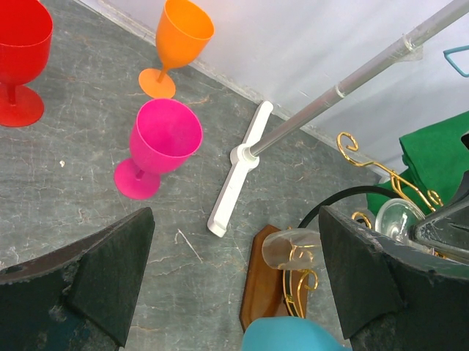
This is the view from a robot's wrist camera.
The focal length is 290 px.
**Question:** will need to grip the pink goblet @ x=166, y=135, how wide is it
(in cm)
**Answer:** about 7.1 centimetres

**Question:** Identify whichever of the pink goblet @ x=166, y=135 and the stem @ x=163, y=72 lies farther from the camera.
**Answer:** the stem

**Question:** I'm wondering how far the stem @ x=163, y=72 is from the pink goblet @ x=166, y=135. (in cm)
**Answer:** about 18.8 centimetres

